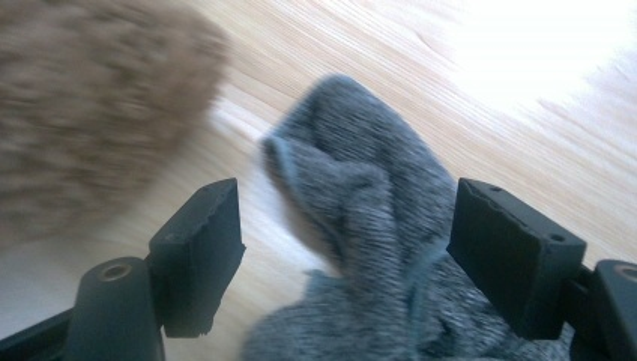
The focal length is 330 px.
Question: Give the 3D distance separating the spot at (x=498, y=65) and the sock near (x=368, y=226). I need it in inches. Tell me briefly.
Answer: Just about 6.3 in.

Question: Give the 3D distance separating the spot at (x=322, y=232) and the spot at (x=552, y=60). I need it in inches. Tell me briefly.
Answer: Just about 8.2 in.

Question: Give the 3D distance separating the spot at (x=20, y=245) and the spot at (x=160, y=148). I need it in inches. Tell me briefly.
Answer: Just about 3.2 in.

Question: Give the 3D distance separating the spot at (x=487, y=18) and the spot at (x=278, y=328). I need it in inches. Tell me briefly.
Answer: Just about 10.1 in.

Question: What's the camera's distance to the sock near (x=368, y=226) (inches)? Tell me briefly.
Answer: 6.2 in from the camera.

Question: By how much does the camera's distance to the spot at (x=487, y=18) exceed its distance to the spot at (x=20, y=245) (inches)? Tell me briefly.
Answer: Something like 3.3 in.

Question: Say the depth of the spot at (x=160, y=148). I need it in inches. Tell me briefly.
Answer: Depth: 6.9 in.

